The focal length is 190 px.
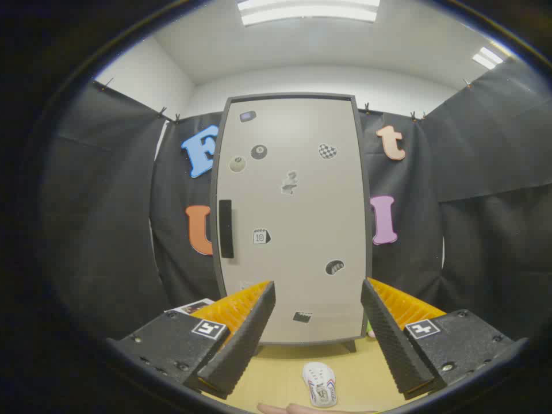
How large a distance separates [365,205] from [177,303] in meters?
1.234

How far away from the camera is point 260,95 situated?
0.461 m

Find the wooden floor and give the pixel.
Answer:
[280,374]

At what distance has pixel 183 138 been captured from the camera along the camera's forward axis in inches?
41.47

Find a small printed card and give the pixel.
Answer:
(193, 306)

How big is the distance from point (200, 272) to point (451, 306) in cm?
160.6

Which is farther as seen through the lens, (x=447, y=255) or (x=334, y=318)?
(x=447, y=255)

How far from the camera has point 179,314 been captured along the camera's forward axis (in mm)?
75

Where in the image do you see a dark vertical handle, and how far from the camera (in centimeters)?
(226,228), 40.6 centimeters

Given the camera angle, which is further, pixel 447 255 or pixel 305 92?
pixel 447 255

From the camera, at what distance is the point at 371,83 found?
1024 mm

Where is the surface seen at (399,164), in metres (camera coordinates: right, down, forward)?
(0.727, -0.312, 0.934)

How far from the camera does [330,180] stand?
41.4 cm

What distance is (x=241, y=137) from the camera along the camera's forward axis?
0.449m

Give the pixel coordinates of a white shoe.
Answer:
(320, 384)

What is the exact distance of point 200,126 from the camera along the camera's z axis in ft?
3.465

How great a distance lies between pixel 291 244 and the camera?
409 millimetres

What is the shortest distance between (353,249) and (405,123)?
1185 millimetres

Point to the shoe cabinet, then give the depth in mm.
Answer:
[291, 218], 414 mm

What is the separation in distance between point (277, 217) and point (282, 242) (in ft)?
0.214

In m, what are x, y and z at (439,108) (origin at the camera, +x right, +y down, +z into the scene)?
(1.024, -0.801, 0.726)

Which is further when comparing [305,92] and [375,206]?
[375,206]
